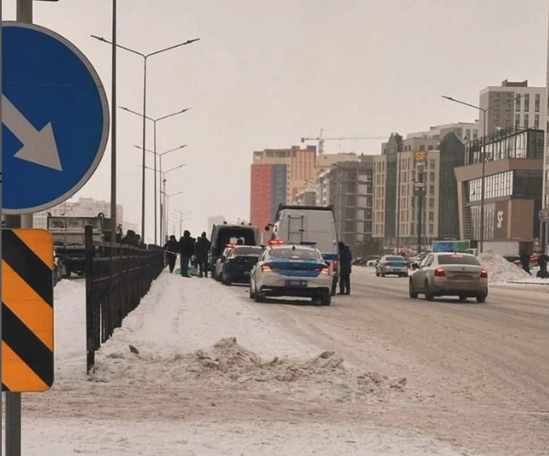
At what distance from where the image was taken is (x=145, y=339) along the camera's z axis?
13234 millimetres

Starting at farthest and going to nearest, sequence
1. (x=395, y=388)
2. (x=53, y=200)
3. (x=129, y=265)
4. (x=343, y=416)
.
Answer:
(x=129, y=265) → (x=395, y=388) → (x=343, y=416) → (x=53, y=200)

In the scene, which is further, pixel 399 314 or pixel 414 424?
pixel 399 314

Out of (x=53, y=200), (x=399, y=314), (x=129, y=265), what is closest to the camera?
(x=53, y=200)

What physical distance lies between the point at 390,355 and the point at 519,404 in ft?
13.5

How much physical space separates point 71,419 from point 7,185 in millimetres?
3577

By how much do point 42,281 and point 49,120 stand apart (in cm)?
79

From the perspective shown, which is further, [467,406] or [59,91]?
[467,406]

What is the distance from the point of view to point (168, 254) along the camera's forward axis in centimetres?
5012

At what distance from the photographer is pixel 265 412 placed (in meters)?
8.38

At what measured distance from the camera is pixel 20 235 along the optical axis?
445cm

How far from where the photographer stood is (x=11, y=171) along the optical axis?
15.2 ft

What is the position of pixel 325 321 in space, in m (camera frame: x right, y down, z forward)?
(1.02, 1.85, 20.25)

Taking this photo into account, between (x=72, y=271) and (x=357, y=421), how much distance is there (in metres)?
35.6

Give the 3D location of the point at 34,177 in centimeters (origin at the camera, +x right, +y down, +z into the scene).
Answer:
(-110, -23, 469)

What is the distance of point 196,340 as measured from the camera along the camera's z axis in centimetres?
1366

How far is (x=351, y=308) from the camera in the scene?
25.1m

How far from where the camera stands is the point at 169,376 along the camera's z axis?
10227mm

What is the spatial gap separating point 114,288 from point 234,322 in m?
4.43

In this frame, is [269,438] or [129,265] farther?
[129,265]

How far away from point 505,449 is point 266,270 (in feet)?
63.4

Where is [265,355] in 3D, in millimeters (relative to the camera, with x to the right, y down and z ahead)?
(-107, 1533, 12258)

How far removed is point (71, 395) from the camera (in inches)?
360
